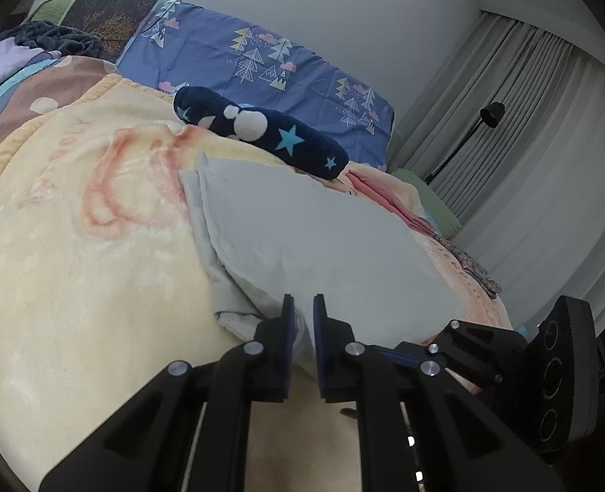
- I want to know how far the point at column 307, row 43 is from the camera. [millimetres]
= 966
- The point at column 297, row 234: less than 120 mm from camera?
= no
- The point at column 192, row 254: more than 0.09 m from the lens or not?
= yes
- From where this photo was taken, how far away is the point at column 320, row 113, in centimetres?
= 110.4
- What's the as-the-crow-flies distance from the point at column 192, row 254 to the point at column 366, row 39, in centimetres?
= 158.4
